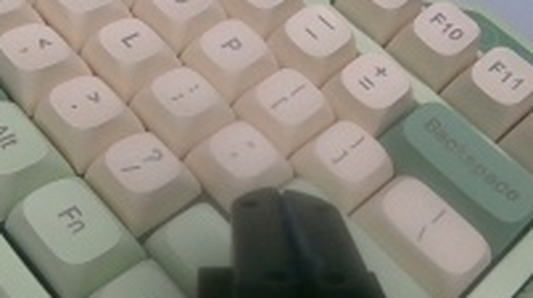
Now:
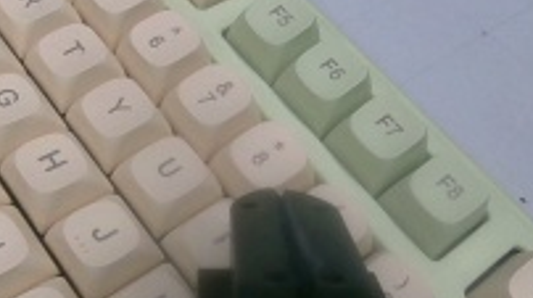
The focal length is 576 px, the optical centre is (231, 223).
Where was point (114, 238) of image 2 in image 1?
out of view
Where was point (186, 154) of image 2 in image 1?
out of view
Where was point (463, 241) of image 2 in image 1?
out of view
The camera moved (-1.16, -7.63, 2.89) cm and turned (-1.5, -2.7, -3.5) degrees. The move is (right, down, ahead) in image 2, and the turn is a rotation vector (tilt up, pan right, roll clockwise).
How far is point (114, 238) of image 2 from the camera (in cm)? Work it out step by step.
Match in image 1: out of view, so can't triangulate
Depth by eye ≈ 11.1 cm
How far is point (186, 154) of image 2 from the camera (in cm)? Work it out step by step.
Match in image 1: out of view, so can't triangulate
Depth by eye ≈ 12.1 cm
